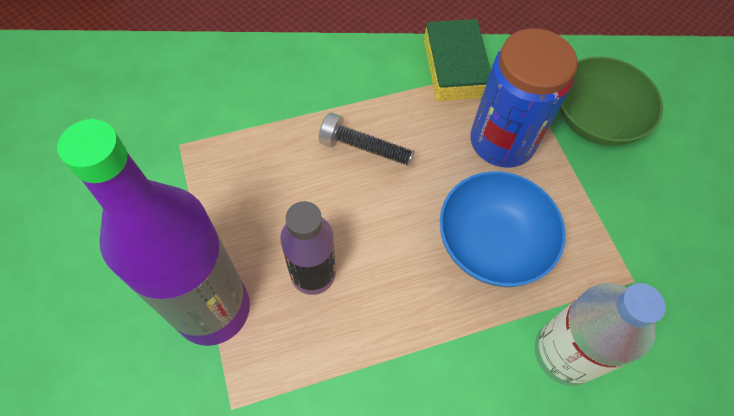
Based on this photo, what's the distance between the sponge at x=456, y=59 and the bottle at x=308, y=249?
Roughly 33.1 centimeters.
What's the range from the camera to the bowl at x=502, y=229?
Roughly 60.9 centimeters.
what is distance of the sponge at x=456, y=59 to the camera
Roughly 67.8 centimeters.
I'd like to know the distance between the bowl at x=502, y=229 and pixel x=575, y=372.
Roughly 17.0 centimeters.
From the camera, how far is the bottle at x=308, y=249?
Roughly 48.1 centimeters.
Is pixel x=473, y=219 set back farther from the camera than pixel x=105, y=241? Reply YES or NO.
YES.
